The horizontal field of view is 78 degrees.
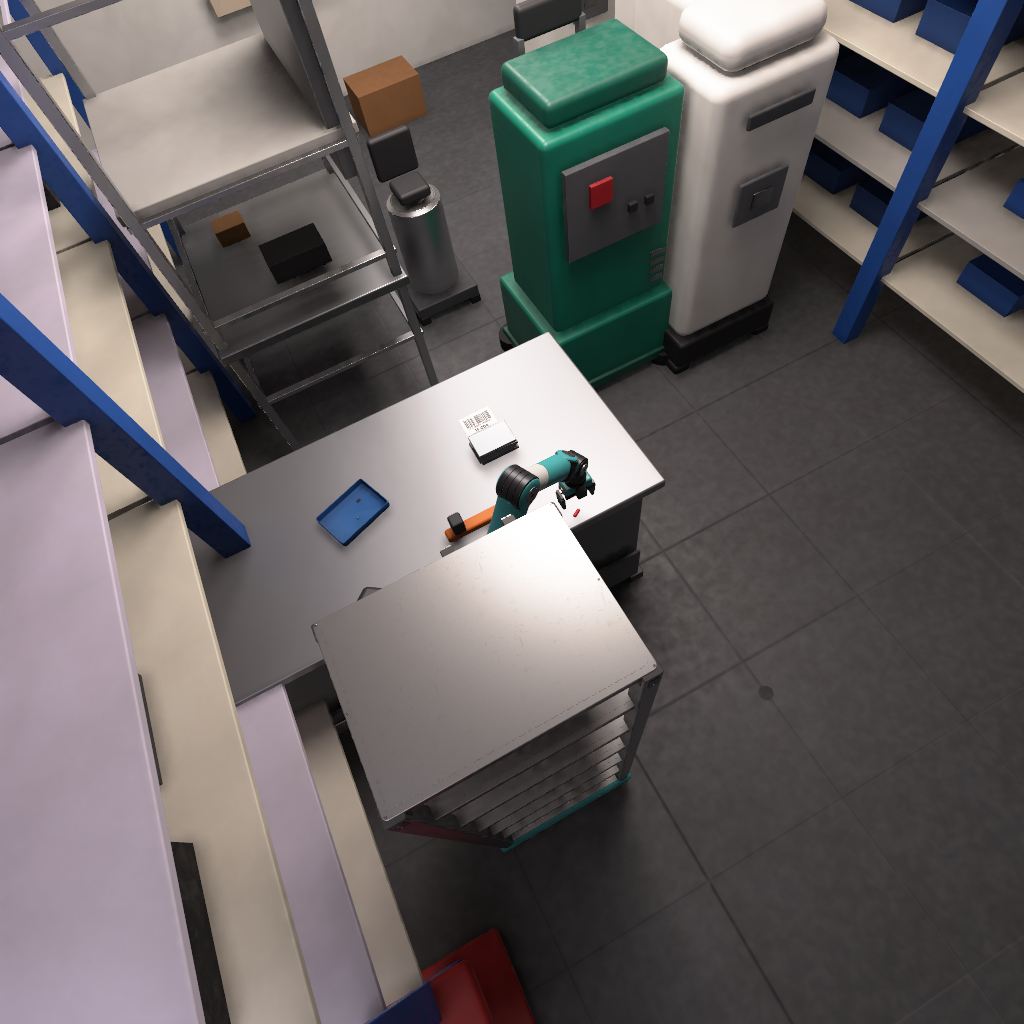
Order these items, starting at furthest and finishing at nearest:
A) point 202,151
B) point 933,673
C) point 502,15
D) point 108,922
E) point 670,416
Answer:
1. point 502,15
2. point 670,416
3. point 933,673
4. point 202,151
5. point 108,922

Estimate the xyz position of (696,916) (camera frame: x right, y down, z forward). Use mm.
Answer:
(666, 1461, 2282)

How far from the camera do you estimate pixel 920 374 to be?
10.798ft

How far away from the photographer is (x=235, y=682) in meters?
2.022

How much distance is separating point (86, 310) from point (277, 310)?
0.743 metres

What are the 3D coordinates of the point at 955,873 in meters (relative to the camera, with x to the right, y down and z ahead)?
(1.581, 1.289, 2.253)

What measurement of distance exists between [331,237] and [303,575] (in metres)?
1.817

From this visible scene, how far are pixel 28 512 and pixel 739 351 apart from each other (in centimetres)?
326.2

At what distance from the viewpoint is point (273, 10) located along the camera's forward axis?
217.7cm

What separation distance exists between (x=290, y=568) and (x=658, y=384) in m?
2.207

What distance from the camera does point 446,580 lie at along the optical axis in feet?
3.978

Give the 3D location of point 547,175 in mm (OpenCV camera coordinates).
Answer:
(133, -1258, 2363)

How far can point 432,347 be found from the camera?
3.797 metres

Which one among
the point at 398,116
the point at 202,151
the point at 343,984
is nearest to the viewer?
the point at 343,984

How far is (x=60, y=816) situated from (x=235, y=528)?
1.181 m

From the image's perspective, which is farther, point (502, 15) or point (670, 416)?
point (502, 15)

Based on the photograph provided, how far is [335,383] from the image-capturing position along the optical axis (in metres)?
3.749

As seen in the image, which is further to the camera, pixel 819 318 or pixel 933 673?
pixel 819 318

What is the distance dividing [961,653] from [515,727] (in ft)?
7.929

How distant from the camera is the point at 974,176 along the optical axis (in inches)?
108.80

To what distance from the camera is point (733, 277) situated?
121.18 inches

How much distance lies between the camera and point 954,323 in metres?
2.888

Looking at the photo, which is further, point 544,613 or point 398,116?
point 398,116
